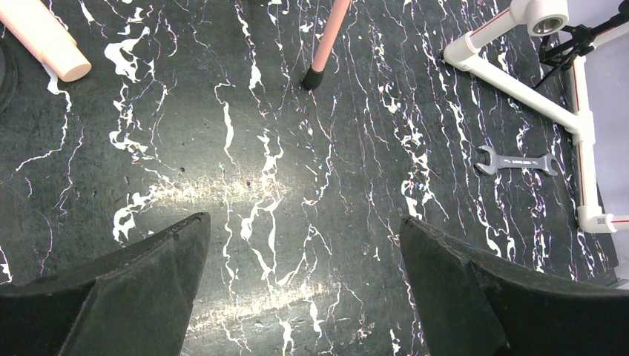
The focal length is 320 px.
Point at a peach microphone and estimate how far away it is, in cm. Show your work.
Position in the image: (45, 41)
Edge pixels: (29, 50), (59, 22)
Span in pixels = √((59 - 29)² + (50 - 22)²) = 41 px
True span ≈ 3.2 cm
Depth = focal length · true span / span in pixels = 320 · 3.2 / 41 = 25.0 cm
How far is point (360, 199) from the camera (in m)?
0.382
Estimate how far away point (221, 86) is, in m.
0.328
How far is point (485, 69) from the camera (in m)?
0.506
